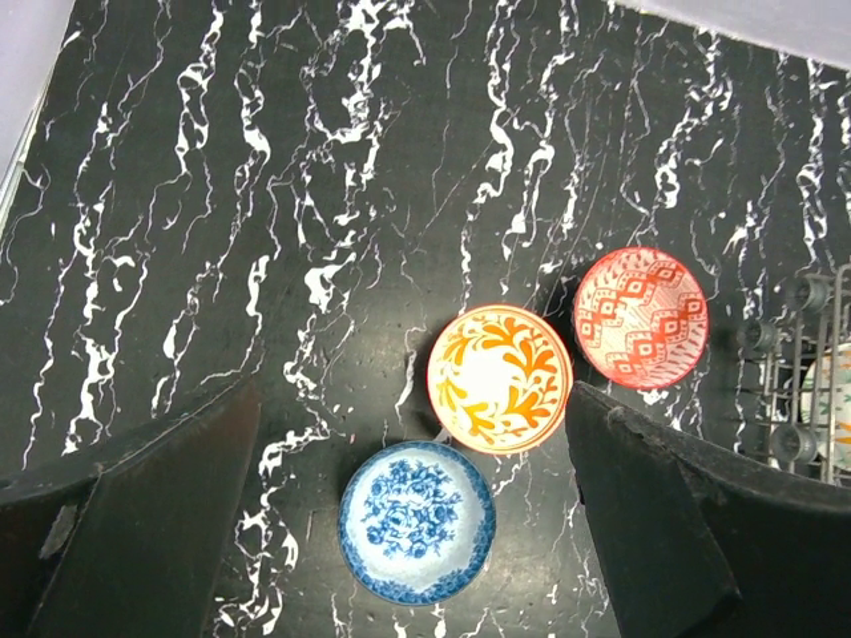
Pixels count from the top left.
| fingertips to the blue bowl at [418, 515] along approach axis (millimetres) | 72 |
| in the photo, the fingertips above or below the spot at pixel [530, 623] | above |
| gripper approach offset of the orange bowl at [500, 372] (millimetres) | 173 |
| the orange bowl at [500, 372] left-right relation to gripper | right |
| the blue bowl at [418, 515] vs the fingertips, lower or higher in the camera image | lower |
